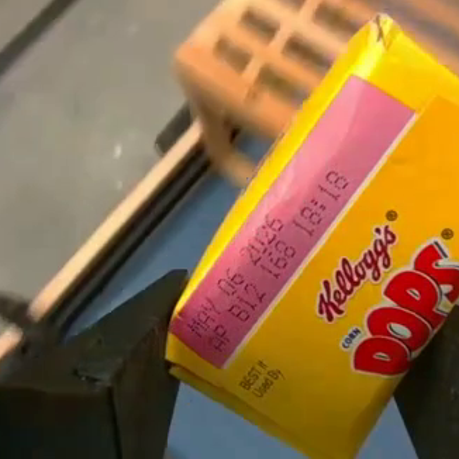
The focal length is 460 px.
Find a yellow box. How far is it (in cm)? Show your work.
Position in the image: (376, 255)
Opposite edges: (256, 176), (444, 322)
Size in the image = √((444 - 256)² + (322 - 176)²) = 238 px
Actual size ≈ 4.1 cm
Depth = focal length · actual size / size in the image = 460 · 4.1 / 238 = 7.9 cm
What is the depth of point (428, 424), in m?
0.080
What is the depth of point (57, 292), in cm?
38.7
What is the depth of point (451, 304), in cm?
7.7
